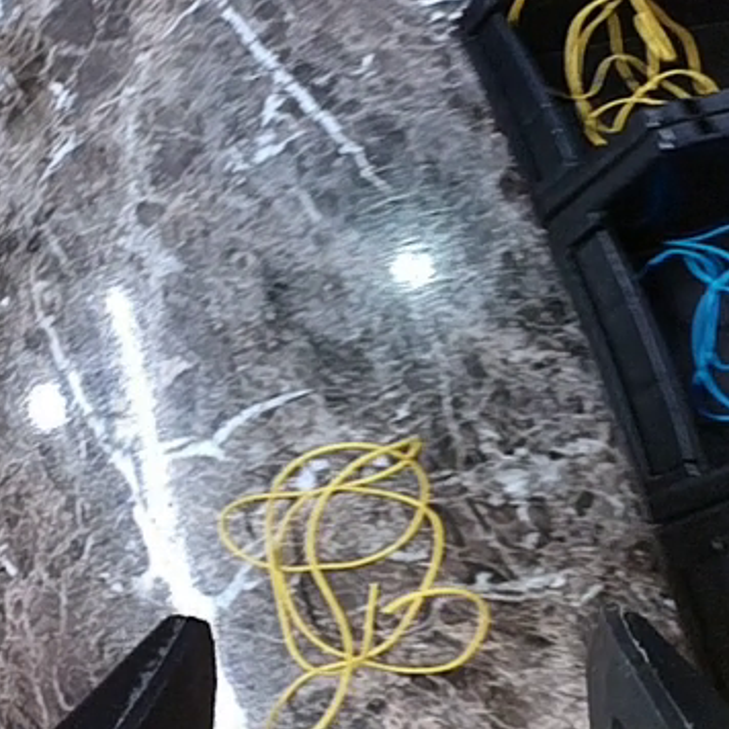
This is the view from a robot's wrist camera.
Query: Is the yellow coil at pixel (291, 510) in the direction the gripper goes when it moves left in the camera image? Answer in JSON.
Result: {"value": "yes"}
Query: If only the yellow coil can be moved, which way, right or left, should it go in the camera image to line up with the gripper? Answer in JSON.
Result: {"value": "right"}
